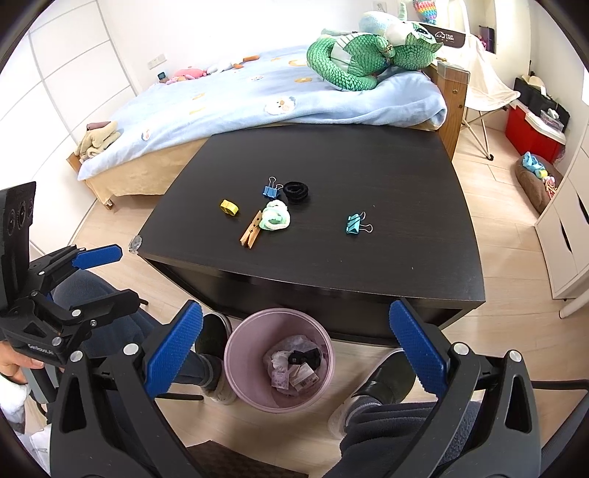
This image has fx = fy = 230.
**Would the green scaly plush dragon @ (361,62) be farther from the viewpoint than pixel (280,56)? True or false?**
False.

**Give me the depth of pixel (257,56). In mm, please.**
1170 mm or so.

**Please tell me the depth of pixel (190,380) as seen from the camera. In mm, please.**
372 mm, roughly.

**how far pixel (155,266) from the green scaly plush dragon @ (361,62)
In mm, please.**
702 mm

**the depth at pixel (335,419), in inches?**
Somewhere near 15.5 in.

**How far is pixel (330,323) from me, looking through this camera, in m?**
0.474 m.

